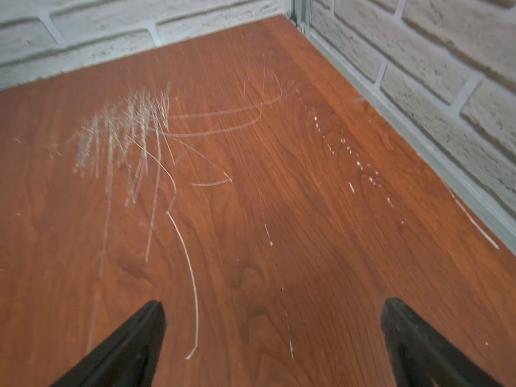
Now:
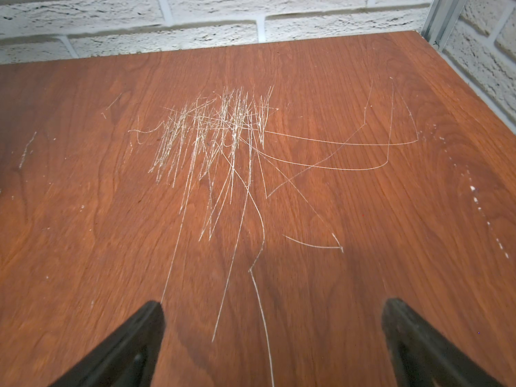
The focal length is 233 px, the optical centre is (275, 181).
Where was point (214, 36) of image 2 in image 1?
[112, 48]
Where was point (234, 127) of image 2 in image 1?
[141, 120]
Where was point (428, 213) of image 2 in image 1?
[288, 142]
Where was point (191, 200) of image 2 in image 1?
[114, 182]
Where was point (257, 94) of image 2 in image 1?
[158, 91]
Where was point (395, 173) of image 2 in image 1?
[266, 122]
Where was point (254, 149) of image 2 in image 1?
[160, 132]
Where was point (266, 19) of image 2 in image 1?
[156, 26]
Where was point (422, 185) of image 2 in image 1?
[284, 125]
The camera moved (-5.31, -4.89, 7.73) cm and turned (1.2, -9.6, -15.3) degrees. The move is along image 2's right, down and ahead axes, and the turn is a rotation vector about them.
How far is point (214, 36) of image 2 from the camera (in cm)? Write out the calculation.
Same point in image 1: (112, 48)
Lens distortion: small, but non-square pixels can throw off triangulation
Depth ≈ 38.0 cm
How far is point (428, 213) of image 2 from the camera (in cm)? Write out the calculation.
Same point in image 1: (288, 142)
Lens distortion: small
With the camera's turn undone = (288, 142) rotated by (-1.2, 9.6, 15.3) degrees = (337, 156)
Disparity in x = 337 - 428 = -91 px
Pixels from centre = 337 - 275 = 62 px
Depth = (focal length × move right - pixels from centre × move ahead) / disparity = (233 × (-5.31) - 62 × 7.73) / (-91) = (-1237.23 - 479.26) / (-91) = -1716.49 / (-91) = 18.9 cm
